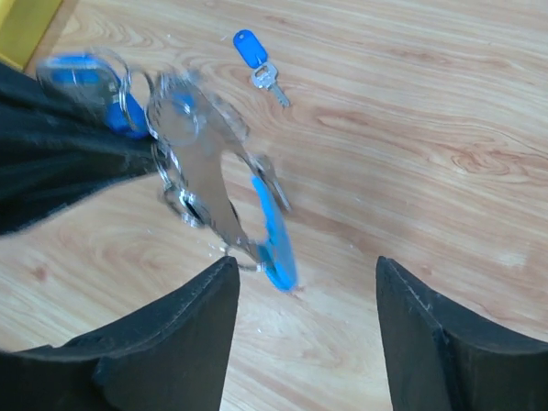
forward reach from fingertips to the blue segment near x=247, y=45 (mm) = 301
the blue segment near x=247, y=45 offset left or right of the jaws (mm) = 55 to the left
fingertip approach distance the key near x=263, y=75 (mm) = 269
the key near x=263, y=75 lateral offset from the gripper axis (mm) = 37 to the left
